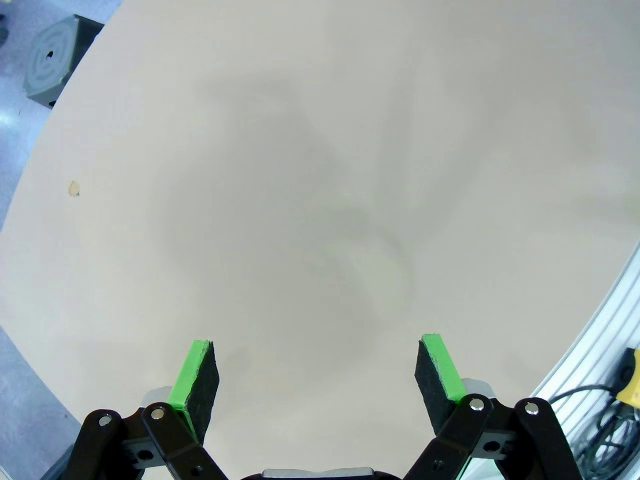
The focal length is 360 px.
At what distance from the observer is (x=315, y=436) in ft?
1.036

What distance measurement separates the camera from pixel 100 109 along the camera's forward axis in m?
0.315

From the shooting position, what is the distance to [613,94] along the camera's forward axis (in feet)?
0.829

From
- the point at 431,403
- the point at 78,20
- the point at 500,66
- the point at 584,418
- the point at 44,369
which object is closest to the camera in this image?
the point at 431,403

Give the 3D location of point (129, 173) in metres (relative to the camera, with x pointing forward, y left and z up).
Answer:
(0.316, 0.185, 0.070)

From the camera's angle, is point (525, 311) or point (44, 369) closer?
point (525, 311)

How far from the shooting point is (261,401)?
0.319 meters

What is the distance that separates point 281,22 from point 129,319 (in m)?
0.323

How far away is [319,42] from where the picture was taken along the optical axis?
285mm

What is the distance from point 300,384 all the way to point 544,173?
0.289 meters

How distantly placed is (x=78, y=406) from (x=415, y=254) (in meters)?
0.431

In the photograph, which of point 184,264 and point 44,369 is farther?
point 44,369

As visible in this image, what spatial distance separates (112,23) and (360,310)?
406 millimetres

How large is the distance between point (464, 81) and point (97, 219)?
37.4 cm

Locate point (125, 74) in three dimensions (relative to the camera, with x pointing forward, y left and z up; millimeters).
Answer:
(309, 200, 177)

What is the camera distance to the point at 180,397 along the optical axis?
10.3cm

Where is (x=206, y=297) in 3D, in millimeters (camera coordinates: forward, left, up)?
(316, 102, -47)

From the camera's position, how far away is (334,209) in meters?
0.296

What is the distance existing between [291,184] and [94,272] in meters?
0.229

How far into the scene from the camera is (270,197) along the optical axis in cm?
30.1

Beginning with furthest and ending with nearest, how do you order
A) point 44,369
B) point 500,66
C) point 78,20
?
1. point 78,20
2. point 44,369
3. point 500,66

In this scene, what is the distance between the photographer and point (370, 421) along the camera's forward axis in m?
0.308

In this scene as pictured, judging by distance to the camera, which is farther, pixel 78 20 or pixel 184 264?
pixel 78 20
